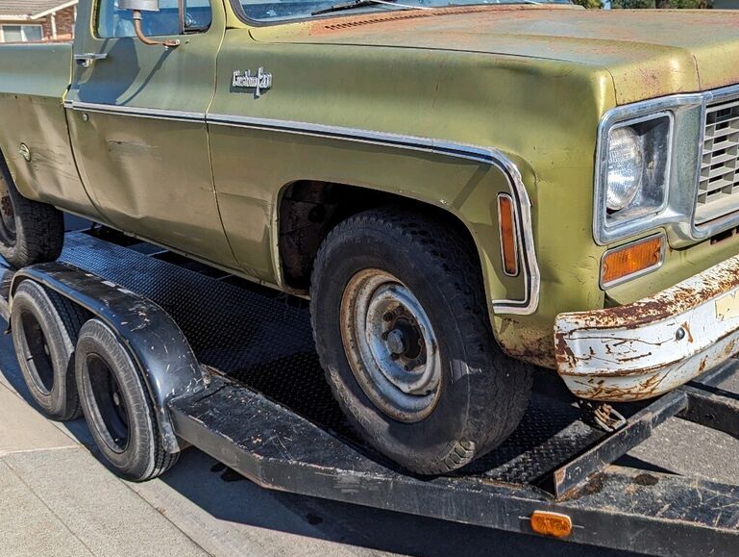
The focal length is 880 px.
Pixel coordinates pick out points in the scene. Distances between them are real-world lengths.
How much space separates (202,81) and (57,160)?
4.98 ft

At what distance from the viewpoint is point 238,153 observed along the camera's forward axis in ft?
9.96

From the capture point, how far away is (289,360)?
11.9 feet

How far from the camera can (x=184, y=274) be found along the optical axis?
464 centimetres

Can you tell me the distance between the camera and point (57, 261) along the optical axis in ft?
17.0

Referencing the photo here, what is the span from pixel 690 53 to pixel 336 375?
4.93 feet

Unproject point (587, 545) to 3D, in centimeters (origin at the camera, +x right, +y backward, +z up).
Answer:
(76, -304, -92)

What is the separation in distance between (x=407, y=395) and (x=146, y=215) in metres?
1.65

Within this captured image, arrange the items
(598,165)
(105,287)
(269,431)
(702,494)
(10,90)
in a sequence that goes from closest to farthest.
(598,165) → (702,494) → (269,431) → (105,287) → (10,90)

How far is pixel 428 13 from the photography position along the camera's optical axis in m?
3.26

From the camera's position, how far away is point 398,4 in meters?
3.33

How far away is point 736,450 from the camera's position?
352 centimetres

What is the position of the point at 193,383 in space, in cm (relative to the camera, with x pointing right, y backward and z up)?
(-64, -329, -38)

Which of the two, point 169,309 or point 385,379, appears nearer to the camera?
point 385,379

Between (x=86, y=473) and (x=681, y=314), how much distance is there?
8.55 ft

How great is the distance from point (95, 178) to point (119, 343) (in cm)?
103

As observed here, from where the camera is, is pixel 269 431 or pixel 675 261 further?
pixel 269 431

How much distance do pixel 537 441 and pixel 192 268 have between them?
2.65 metres

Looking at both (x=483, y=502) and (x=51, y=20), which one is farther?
(x=51, y=20)

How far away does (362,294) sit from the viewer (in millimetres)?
2755

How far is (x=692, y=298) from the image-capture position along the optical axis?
212 centimetres

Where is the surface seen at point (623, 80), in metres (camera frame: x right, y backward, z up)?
(0.61, -2.03, 0.47)

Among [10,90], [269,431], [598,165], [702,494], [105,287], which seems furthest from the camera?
[10,90]
